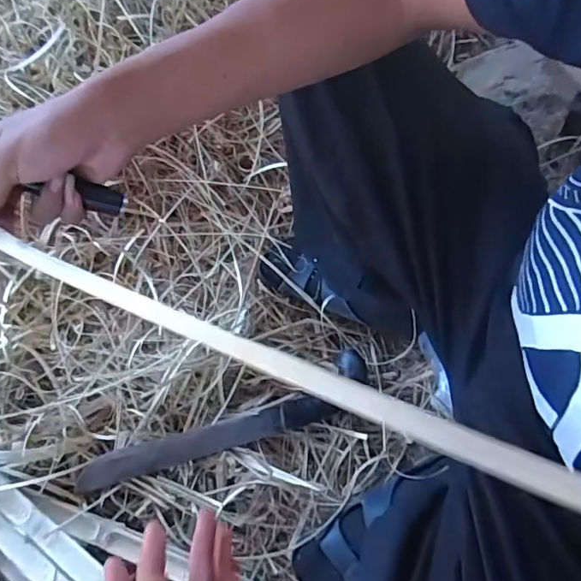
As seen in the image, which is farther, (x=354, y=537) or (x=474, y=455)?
(x=354, y=537)

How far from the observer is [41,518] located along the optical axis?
1.945 ft

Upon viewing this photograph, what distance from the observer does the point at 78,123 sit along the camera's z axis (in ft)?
0.964

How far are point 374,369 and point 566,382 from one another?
371 millimetres

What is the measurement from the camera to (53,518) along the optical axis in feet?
1.972

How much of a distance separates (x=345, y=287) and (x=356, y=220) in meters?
0.159

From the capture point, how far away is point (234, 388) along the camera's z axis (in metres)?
0.656

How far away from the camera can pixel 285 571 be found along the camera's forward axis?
642 mm

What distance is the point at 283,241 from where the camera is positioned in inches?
27.96

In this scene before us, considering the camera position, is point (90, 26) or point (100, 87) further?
point (90, 26)

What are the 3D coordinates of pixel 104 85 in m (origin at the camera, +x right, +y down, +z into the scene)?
(-0.116, -0.129, 0.288)

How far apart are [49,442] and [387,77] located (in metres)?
0.570

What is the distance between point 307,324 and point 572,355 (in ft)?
1.372

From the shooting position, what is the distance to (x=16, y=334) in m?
0.591

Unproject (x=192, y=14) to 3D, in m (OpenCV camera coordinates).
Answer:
(-0.145, -0.406, 0.671)

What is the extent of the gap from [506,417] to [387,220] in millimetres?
192

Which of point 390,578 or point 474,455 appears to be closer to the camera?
point 474,455

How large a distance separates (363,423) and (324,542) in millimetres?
148

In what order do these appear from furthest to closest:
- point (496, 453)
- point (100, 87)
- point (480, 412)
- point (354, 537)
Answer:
point (354, 537) → point (480, 412) → point (100, 87) → point (496, 453)

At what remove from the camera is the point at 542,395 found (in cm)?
35.0

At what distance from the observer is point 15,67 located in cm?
62.0

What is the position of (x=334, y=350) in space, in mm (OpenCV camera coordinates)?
(60, 78, 683)

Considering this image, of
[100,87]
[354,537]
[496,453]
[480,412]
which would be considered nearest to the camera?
[496,453]
